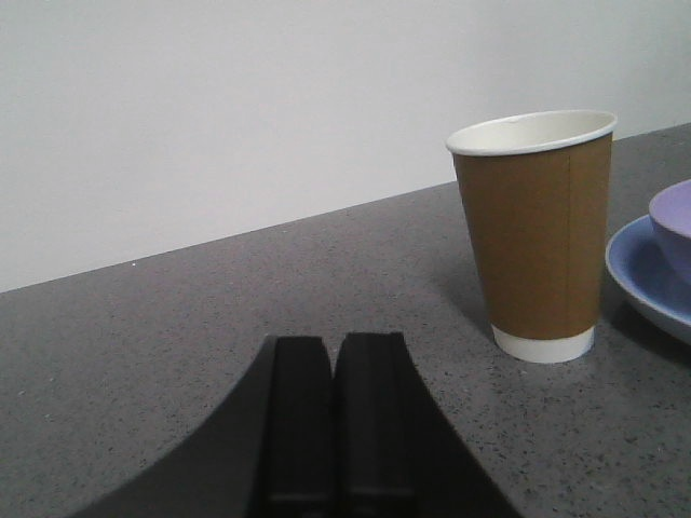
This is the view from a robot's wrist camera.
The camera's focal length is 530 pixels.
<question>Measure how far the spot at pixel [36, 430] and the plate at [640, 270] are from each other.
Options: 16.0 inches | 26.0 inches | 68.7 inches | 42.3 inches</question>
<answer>16.0 inches</answer>
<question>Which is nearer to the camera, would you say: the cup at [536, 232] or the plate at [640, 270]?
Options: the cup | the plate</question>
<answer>the cup</answer>
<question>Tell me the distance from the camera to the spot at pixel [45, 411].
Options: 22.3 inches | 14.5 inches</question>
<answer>14.5 inches</answer>
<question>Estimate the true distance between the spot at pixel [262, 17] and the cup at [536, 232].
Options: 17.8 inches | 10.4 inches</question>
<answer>17.8 inches</answer>
